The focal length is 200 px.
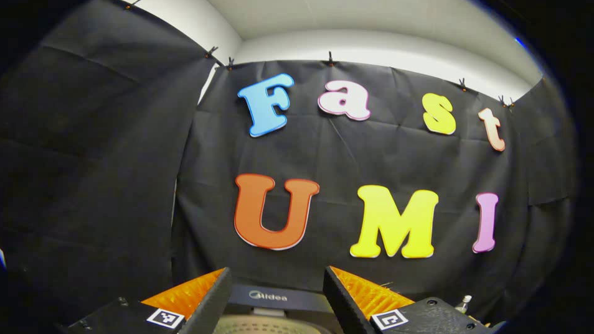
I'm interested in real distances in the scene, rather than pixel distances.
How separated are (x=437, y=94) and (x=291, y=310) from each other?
3.738ft

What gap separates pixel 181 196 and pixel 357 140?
747 mm

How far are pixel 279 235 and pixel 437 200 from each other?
24.93 inches

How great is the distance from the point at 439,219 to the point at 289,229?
0.58m

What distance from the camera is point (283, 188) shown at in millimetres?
712

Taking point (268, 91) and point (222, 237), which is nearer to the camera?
point (222, 237)

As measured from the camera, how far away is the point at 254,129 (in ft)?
2.64

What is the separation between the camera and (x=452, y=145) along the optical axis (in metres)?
0.68

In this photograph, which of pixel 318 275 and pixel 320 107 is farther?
pixel 320 107

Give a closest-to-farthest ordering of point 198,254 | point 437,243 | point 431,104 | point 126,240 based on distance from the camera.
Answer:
1. point 126,240
2. point 437,243
3. point 198,254
4. point 431,104

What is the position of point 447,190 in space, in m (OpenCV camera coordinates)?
(0.619, 0.087, 0.629)

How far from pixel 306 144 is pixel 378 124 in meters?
0.32

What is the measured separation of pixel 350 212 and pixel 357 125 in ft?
1.29

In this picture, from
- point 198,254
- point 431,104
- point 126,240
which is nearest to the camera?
point 126,240

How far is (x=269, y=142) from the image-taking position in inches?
30.91

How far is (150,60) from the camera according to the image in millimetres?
531

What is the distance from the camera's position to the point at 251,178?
2.400 feet

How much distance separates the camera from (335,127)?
781mm

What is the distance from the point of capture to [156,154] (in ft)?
2.02

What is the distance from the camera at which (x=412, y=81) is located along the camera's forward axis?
807 mm

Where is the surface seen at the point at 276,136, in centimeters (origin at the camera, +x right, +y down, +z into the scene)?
(-8.1, -14.1, 79.2)

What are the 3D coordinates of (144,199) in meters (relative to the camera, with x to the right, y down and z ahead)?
(-0.556, 0.123, 0.553)
